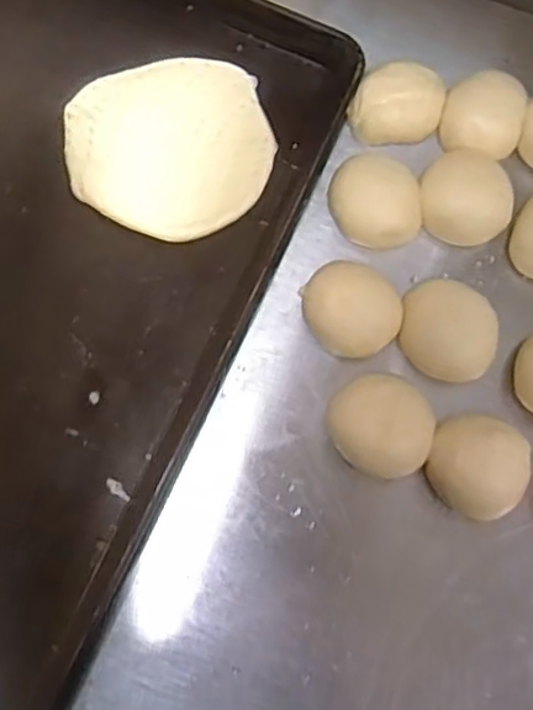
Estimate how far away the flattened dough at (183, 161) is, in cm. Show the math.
Edges: (64, 149), (277, 149)
True size ≈ 15.1 cm
Size in pixels = 277 - 64 = 213 px
Focal length ≈ 730 px
Depth = focal length · true size / size in pixels = 730 · 15.1 / 213 = 51.8 cm
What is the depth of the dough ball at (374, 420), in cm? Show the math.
Edges: (325, 424), (436, 424)
True size ≈ 6.8 cm
Size in pixels = 436 - 325 = 111 px
Depth = focal length · true size / size in pixels = 730 · 6.8 / 111 = 44.7 cm
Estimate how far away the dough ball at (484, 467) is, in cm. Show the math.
Edges: (477, 414), (477, 521)
True size ≈ 6.5 cm
Size in pixels = 521 - 414 = 107 px
Depth = focal length · true size / size in pixels = 730 · 6.5 / 107 = 44.3 cm
